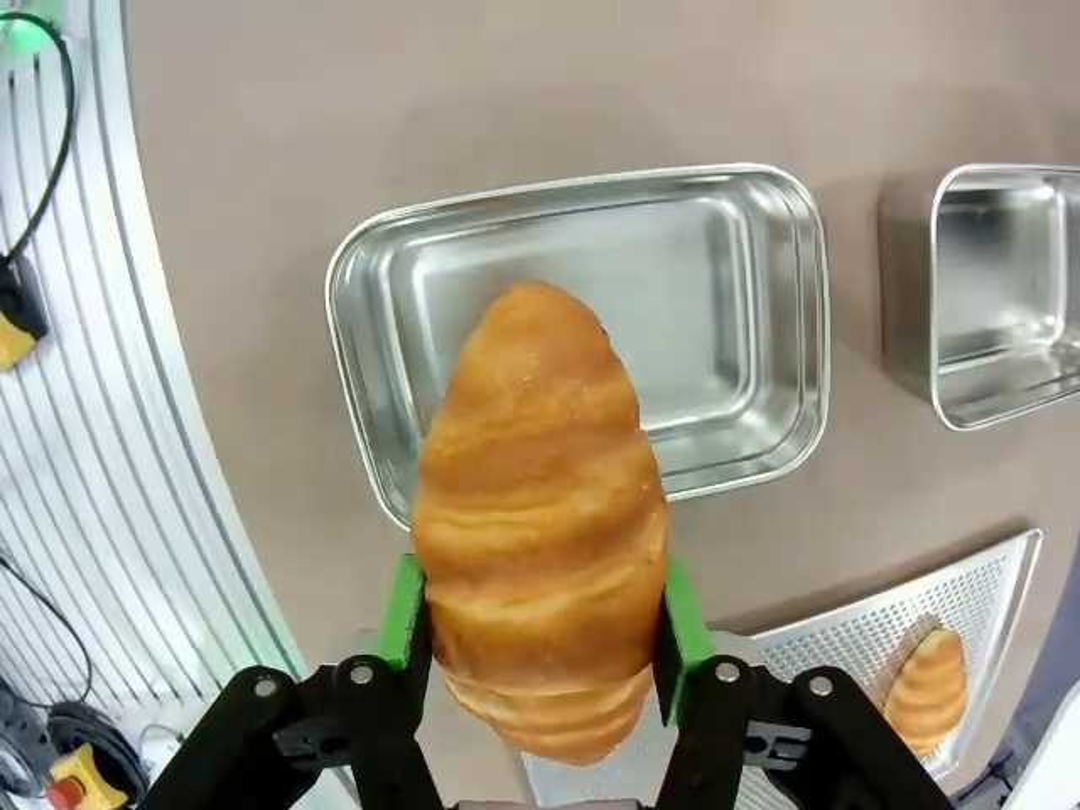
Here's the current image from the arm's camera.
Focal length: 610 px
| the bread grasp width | 5.2 centimetres |
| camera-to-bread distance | 11.2 centimetres |
